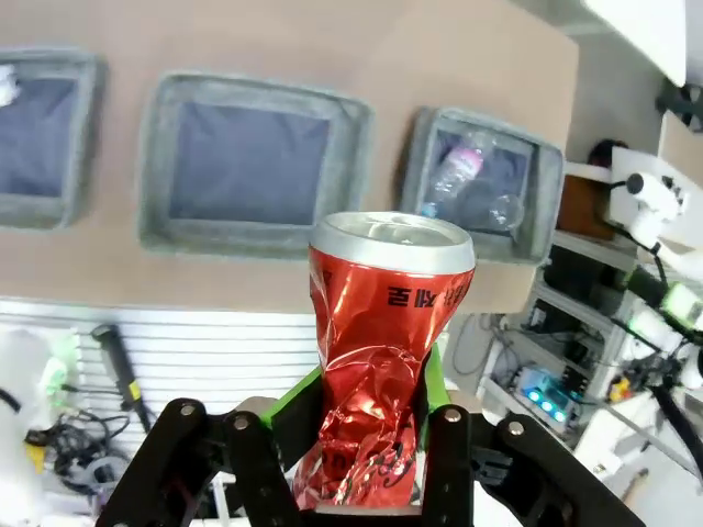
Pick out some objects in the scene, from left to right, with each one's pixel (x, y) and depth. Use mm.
1. gray fabric bin: [46, 132], 397 mm
2. black cable bundle: [73, 448], 663 mm
3. black handheld tool: [114, 355], 636 mm
4. gray fabric bin: [230, 166], 512 mm
5. clear plastic bottle: [464, 163], 578 mm
6. gray fabric bin: [529, 168], 683 mm

